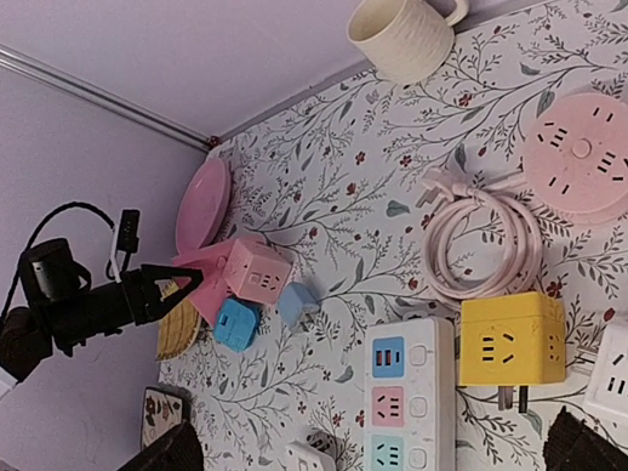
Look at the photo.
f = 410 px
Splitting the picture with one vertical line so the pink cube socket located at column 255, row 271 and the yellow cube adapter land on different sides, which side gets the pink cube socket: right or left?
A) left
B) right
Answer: A
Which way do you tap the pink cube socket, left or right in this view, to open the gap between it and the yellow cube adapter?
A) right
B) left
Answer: B
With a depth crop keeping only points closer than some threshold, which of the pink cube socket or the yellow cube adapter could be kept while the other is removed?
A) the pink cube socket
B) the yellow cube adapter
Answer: B
